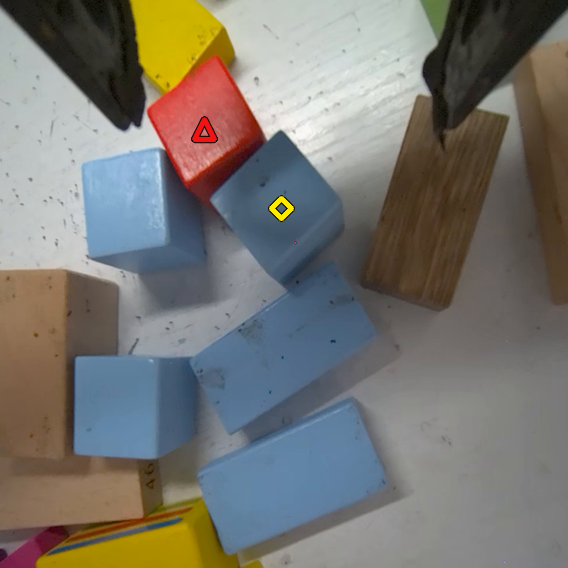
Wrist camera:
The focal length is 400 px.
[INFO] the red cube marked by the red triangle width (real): 2.9 cm
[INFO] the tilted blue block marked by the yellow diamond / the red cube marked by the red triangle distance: 3.5 cm
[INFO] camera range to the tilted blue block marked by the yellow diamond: 11.9 cm
